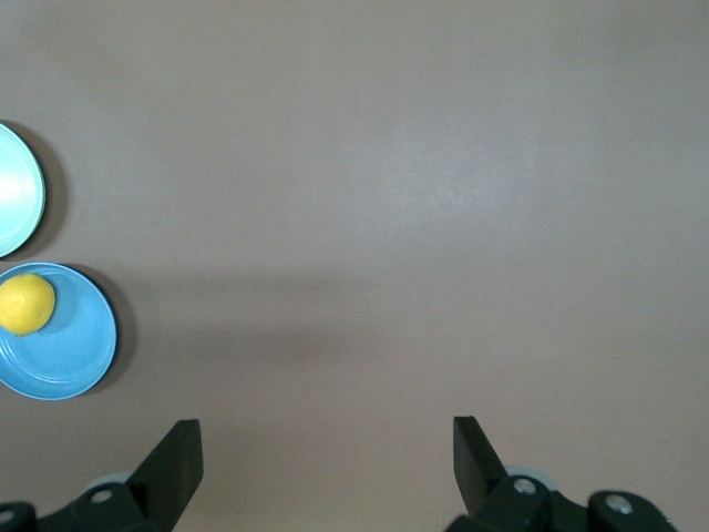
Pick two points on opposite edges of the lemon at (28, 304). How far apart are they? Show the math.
Physical size ≈ 8.1 cm
Edges: (28, 274), (28, 334)
Size in pixels = 334 − 274 = 60 px
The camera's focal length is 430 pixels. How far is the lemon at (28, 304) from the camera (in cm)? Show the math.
Distance = focal length × physical size ÷ size in pixels = 430 × 8.1 ÷ 60 = 58.0 cm
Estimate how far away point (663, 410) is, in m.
0.61
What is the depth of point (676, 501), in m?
0.63
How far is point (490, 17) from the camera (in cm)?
56.1
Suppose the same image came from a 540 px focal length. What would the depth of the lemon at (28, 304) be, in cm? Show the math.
Distance = focal length × physical size ÷ size in pixels = 540 × 8.1 ÷ 60 = 72.9 cm
